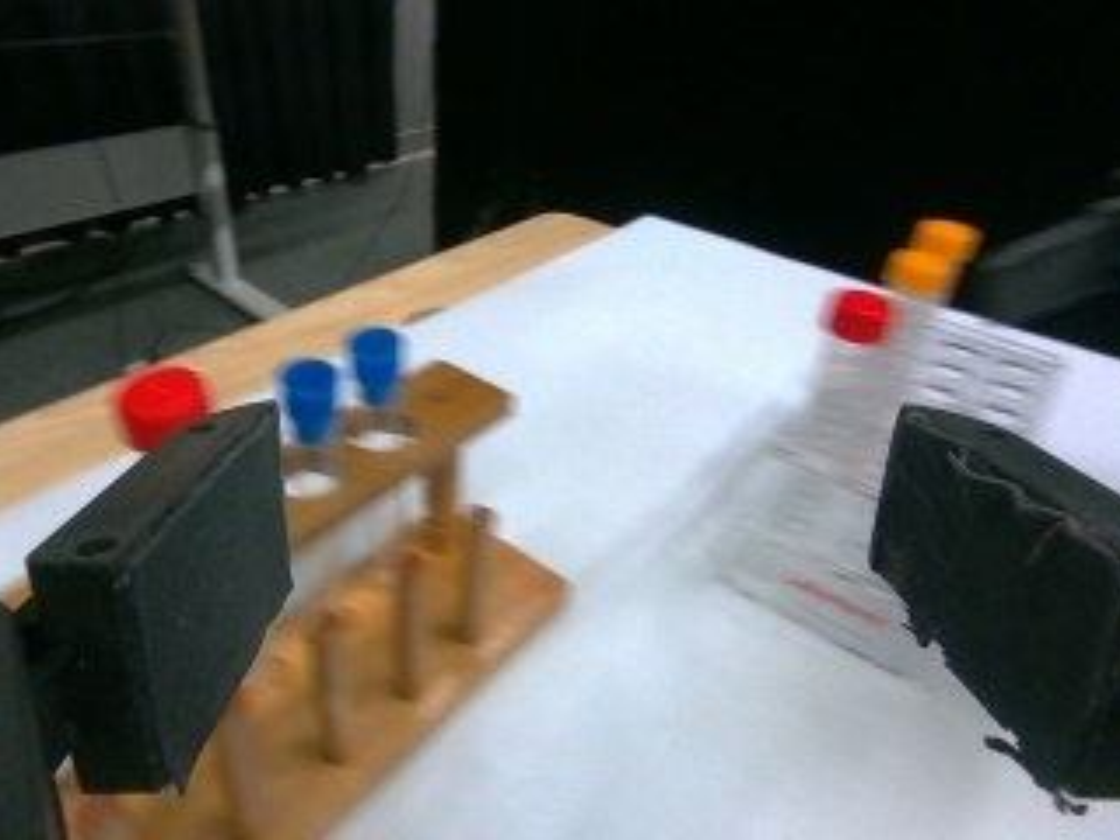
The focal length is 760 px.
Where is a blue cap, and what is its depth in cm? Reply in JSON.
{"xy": [306, 376], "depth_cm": 19.8}
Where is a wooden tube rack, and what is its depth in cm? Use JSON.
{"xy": [316, 757], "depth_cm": 22.5}
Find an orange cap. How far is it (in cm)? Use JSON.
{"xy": [946, 236], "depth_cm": 32.3}
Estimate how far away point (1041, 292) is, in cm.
24.8
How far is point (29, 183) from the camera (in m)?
1.481
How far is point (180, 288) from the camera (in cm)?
186.4
